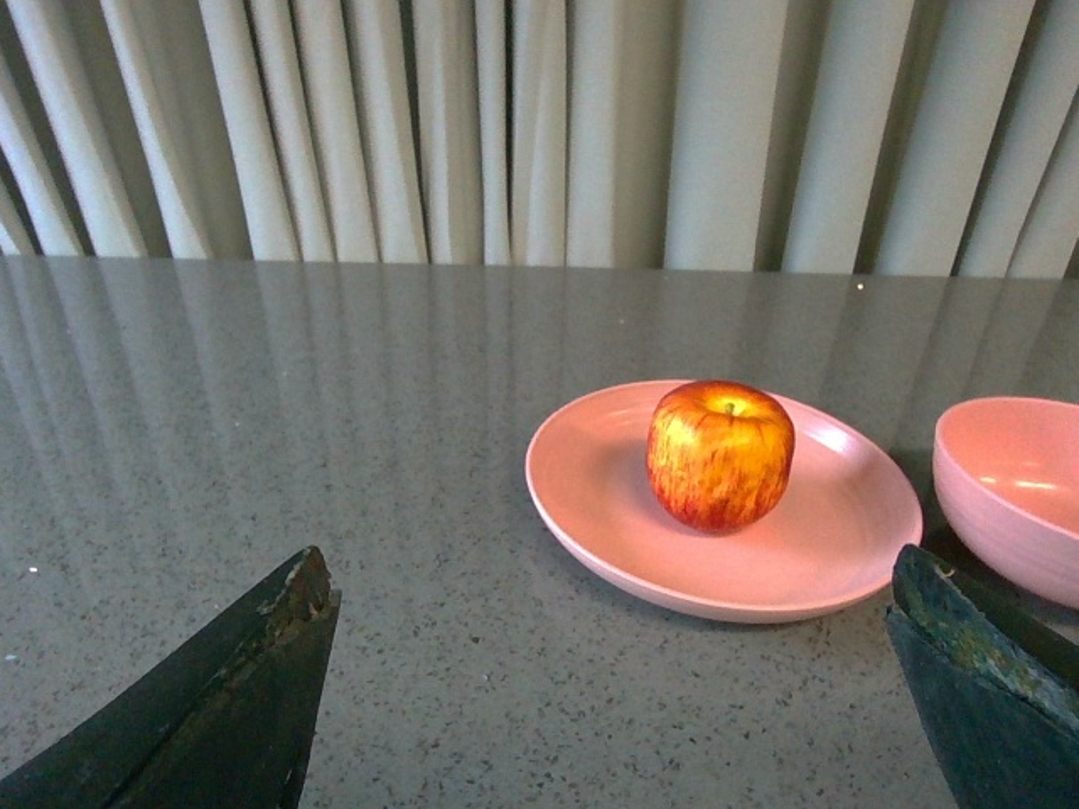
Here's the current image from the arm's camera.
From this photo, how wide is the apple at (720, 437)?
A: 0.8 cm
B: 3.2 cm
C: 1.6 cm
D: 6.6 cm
D

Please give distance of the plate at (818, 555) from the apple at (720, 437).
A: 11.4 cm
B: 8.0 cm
B

